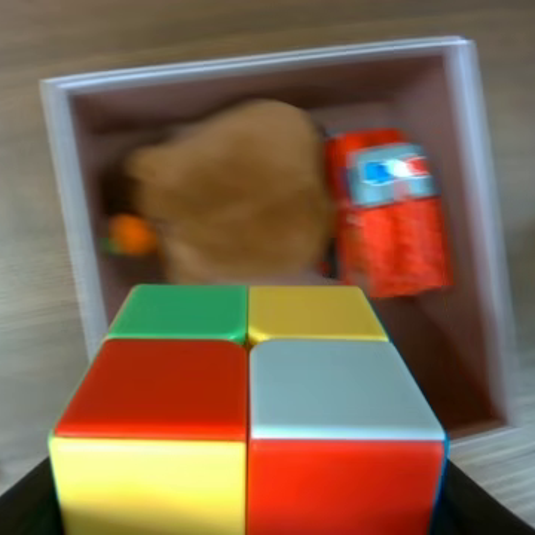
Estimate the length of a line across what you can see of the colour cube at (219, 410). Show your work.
Real size ≈ 4.8 cm
Edge pixels: (66, 410), (430, 410)
Size in pixels = 430 - 66 = 364 px
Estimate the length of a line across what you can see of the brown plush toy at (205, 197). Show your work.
Real size ≈ 9.6 cm
Edge pixels: (137, 208), (323, 179)
Size in pixels = √((323 - 137)² + (208 - 179)²) = 188 px
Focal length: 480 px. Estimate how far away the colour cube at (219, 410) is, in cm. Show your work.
Distance = focal length · real size / size in pixels = 480 · 4.8 / 364 = 6.3 cm
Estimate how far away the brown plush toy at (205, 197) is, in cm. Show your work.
Distance = focal length · real size / size in pixels = 480 · 9.6 / 188 = 24.5 cm
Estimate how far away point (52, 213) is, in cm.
28.9
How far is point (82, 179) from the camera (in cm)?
21.8
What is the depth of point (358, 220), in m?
0.246
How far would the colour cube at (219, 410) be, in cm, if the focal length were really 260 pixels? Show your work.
Distance = focal length · real size / size in pixels = 260 · 4.8 / 364 = 3.4 cm
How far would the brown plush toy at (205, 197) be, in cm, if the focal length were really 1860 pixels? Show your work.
Distance = focal length · real size / size in pixels = 1860 · 9.6 / 188 = 95.0 cm
